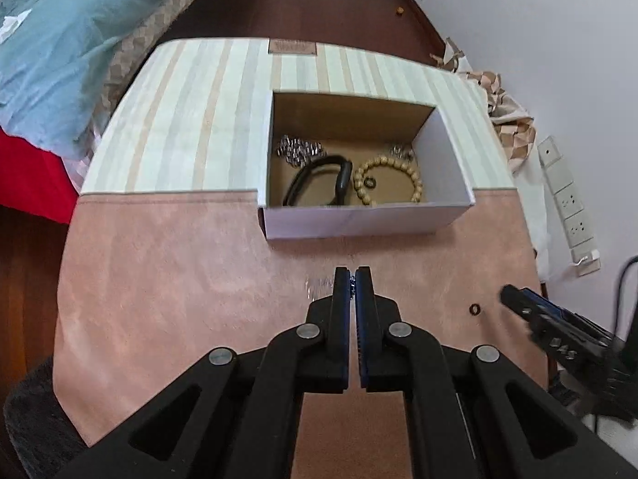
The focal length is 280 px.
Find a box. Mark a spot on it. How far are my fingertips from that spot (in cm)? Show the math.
Where the fingertips would meet: at (348, 274), depth ~ 13.1 cm
Box: at (359, 128), depth ~ 30.3 cm
Ahead = object depth - fingertip depth = 30.3 - 13.1 = 17.2 cm
Right of the fingertips ~ 1.1 cm
Down from the fingertips ~ -11.4 cm
Total distance = sqrt(ahead**2 + right**2 + down**2) = sqrt(17.2**2 + 1.1**2 + (-11.4)**2) = 20.7 cm
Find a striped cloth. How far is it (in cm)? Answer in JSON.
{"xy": [190, 122], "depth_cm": 28.5}
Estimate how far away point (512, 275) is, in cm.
29.6
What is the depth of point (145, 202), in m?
0.233
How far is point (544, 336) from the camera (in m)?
0.135
